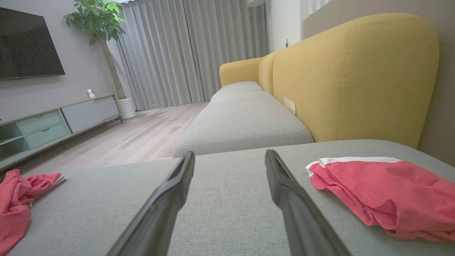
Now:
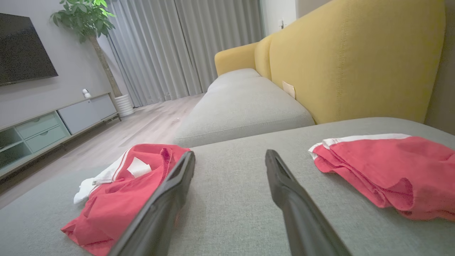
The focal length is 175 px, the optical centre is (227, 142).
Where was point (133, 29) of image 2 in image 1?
[142, 36]
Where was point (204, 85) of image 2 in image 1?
[207, 94]
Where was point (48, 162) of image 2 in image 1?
[46, 159]
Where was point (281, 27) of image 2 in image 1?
[286, 45]
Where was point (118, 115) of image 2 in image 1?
[120, 117]
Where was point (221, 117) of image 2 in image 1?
[223, 128]
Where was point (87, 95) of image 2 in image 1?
[91, 95]
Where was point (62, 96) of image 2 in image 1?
[67, 95]
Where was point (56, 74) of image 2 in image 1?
[63, 73]
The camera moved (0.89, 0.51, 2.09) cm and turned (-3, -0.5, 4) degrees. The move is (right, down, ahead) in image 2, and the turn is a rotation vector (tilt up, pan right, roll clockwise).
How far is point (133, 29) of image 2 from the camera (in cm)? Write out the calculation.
Same point in image 1: (142, 36)
Lens distortion: small
Corrected for the turn = (142, 36) rotated by (3, 0.5, -4) degrees = (133, 30)
Parallax in y = 30 - 29 = 1 px, too small to triangulate
Depth ≈ 330.7 cm
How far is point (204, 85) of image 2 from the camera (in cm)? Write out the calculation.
Same point in image 1: (207, 94)
Lens distortion: small
Corrected for the turn = (207, 94) rotated by (3, 0.5, -4) degrees = (205, 86)
Parallax in x = 205 - 204 = 1 px, too small to triangulate
Depth ≈ 371.6 cm
